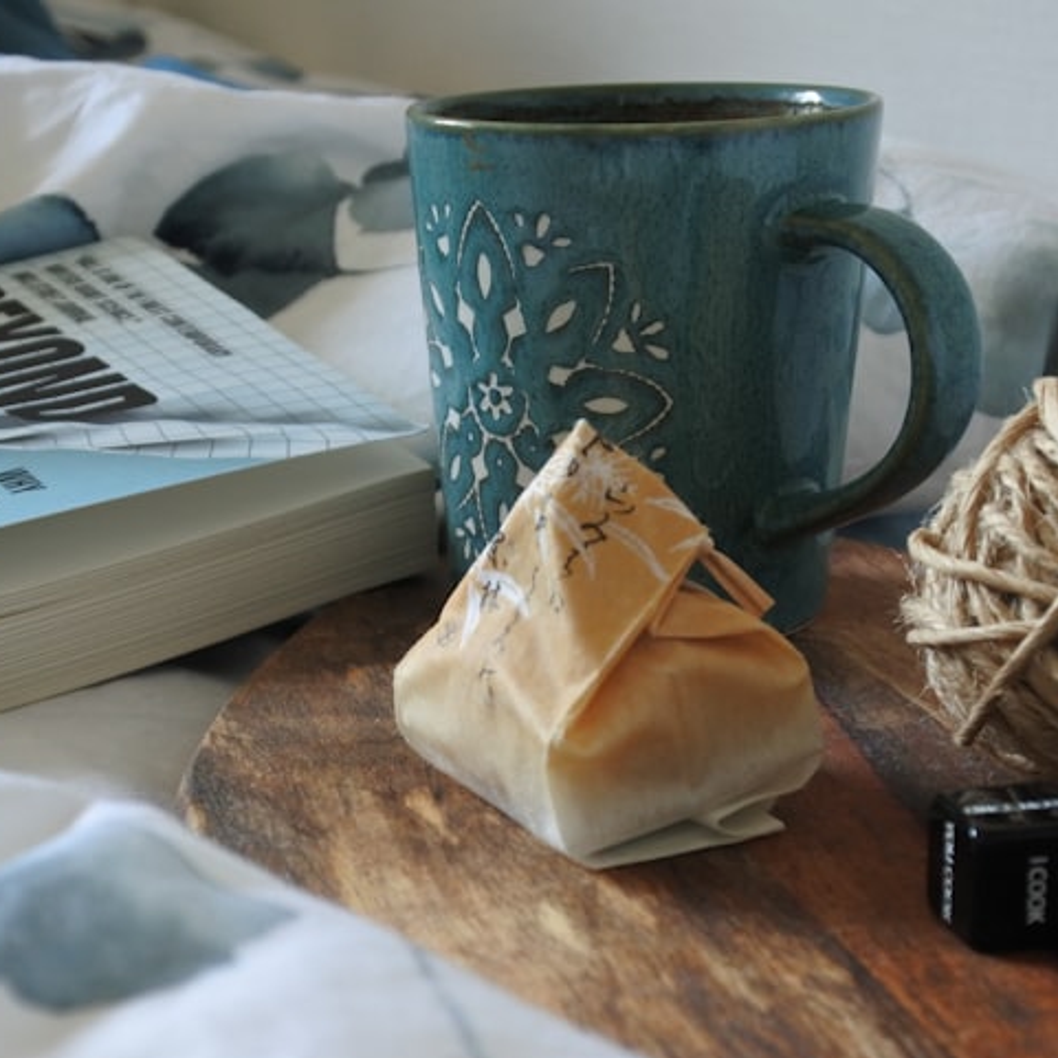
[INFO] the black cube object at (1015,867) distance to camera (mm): 478
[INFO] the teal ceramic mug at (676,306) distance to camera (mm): 580
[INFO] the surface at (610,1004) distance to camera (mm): 473
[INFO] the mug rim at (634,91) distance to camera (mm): 619
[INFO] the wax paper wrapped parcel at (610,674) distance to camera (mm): 522
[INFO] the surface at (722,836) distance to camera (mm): 523
